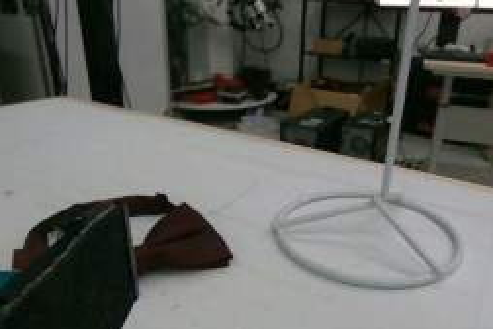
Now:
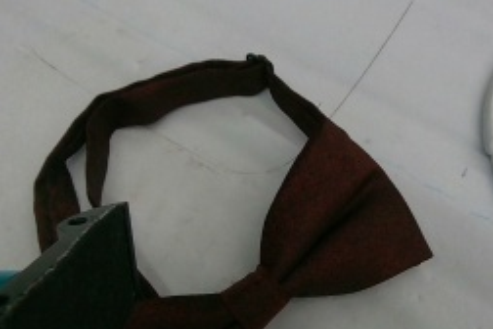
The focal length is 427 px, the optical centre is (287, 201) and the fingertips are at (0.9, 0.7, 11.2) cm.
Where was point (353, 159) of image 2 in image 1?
[194, 216]
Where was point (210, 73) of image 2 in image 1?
[135, 201]
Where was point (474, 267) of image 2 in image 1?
[259, 268]
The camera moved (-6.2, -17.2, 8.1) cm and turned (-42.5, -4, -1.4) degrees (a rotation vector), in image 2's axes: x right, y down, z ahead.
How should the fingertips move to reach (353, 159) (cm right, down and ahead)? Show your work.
In image 1: (194, 216)
Lens distortion: small
With the camera's turn undone = (194, 216) rotated by (42.5, 4, 1.4) degrees = (207, -164)
Parallax in y = -164 − 159 = -323 px
Pixels from centre = -164 − 201 = -365 px
Depth = (focal length × move down − pixels from centre × move ahead) ÷ parallax = (427 × (-17.2) − (-365) × 8.1) ÷ (-323) = (-7344.4 − (-2956.5)) ÷ (-323) = -4387.9 ÷ (-323) = 13.6 cm
Right of the camera = (x − centre x) × depth ÷ focal length = (353 − 287) × 13.6 ÷ 427 = 2.1 cm
Down from the camera = (y − centre y) × depth ÷ focal length = (159 − 201) × 13.6 ÷ 427 = -1.3 cm
Offset = (right, down, depth) − fingertips = (2.1, -1.3, 13.6) − (0.9, 0.7, 11.2) = (1.2, -2.0, 2.4) cm
Would closing now pinch that exact spot? no
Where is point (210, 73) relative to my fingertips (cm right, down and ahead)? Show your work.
In image 1: (135, 201)
Lens distortion: small
With the camera's turn undone = (135, 201) rotated by (42.5, 4, 1.4) degrees = (127, -190)
Parallax in y = -190 − 73 = -263 px
Pixels from centre = -190 − 201 = -391 px
Depth = (focal length × move down − pixels from centre × move ahead) ÷ parallax = (427 × (-17.2) − (-391) × 8.1) ÷ (-263) = (-7344.4 − (-3167.1)) ÷ (-263) = -4177.3 ÷ (-263) = 15.9 cm
Right of the camera = (x − centre x) × depth ÷ focal length = (210 − 287) × 15.9 ÷ 427 = -2.9 cm
Down from the camera = (y − centre y) × depth ÷ focal length = (73 − 201) × 15.9 ÷ 427 = -4.8 cm
Offset = (right, down, depth) − fingertips = (-2.9, -4.8, 15.9) − (0.9, 0.7, 11.2) = (-3.8, -5.5, 4.7) cm
Would closing now pinch that exact spot? no
